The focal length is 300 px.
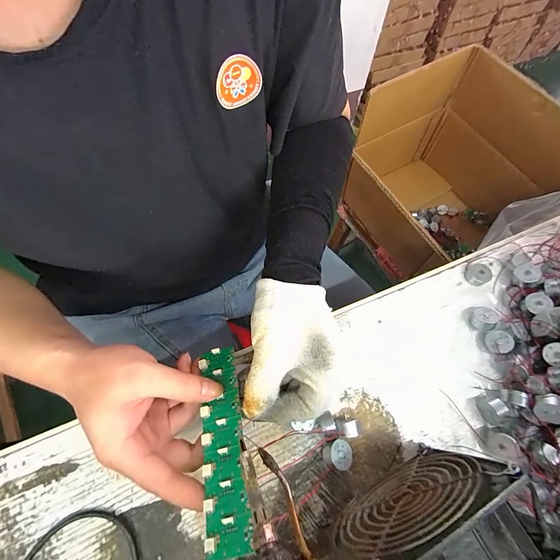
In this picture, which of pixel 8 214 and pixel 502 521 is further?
pixel 8 214

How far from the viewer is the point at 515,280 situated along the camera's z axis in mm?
334

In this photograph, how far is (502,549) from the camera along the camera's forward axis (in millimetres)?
162

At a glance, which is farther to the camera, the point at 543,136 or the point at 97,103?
the point at 543,136

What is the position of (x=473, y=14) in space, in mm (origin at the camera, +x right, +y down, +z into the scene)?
(761, -1045, 1179)

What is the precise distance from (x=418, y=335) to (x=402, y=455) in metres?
0.12

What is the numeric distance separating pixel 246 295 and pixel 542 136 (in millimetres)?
599

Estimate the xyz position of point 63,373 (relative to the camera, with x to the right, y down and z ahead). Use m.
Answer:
(-0.164, 0.071, 0.227)

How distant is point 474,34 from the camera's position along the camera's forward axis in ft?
4.06

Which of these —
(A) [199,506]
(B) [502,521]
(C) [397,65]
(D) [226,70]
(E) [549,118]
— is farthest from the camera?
(C) [397,65]

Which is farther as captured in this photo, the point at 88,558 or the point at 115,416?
the point at 88,558

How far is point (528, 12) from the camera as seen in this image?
127.3cm

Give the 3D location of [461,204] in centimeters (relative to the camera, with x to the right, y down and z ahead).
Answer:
(45.3, -19.0, 75.0)

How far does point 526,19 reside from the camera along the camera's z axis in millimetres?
1307

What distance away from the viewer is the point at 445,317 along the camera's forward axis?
1.085 feet

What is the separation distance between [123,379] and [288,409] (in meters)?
0.12

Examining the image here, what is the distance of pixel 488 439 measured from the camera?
280mm

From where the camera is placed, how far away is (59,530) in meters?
0.24

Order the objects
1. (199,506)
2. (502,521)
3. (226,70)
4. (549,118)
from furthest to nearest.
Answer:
(549,118) → (226,70) → (199,506) → (502,521)

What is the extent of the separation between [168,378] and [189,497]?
0.258 feet

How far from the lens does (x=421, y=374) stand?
0.30 metres

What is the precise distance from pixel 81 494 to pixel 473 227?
0.84 metres

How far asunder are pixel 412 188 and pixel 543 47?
1.45 meters
